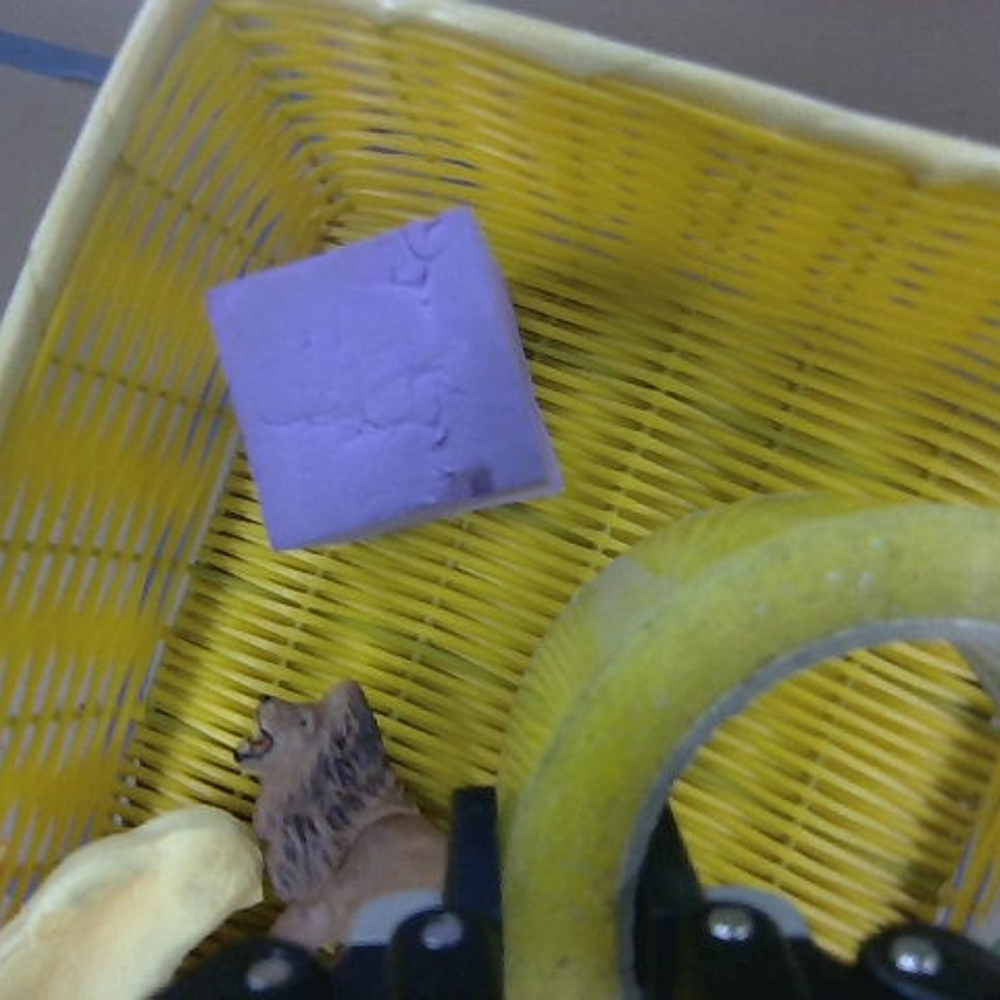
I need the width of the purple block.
6.0 centimetres
